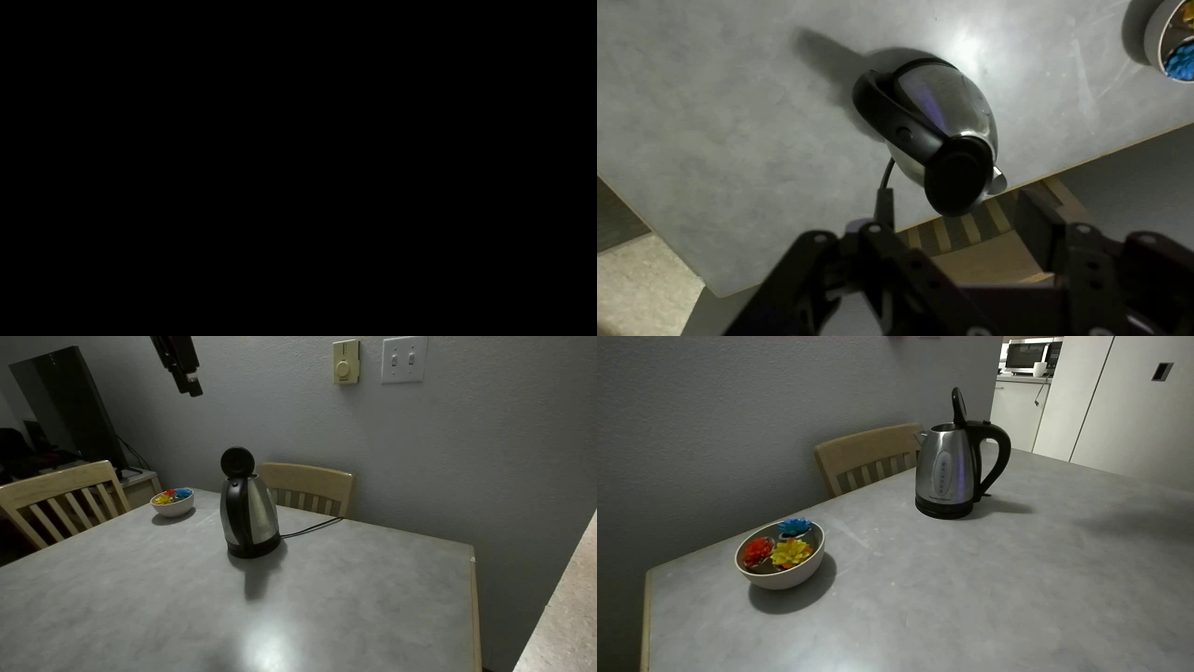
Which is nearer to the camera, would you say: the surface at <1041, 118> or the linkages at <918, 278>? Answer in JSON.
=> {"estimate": "linkages at <918, 278>"}
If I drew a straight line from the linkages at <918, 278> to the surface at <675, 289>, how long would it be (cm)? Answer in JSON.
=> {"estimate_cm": 241.5}
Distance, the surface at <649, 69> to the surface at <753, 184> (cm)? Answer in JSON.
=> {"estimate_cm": 24.1}
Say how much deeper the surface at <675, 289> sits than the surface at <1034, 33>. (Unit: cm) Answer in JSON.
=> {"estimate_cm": 146.0}
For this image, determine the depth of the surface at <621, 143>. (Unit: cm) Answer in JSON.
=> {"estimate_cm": 57.4}
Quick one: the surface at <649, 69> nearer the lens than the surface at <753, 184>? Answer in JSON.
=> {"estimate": true}
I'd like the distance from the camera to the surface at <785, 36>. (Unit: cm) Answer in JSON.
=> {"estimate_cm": 51.8}
